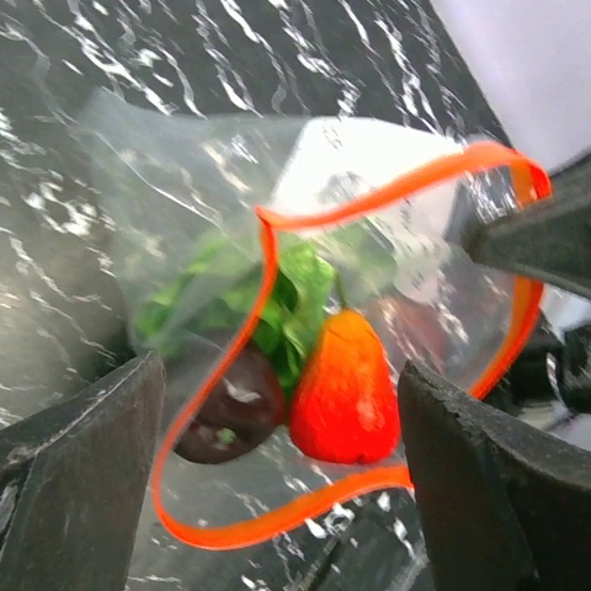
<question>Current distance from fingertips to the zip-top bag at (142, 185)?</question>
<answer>11 inches.</answer>
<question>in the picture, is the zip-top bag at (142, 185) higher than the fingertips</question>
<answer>Yes.</answer>
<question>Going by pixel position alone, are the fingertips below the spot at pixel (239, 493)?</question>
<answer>No.</answer>
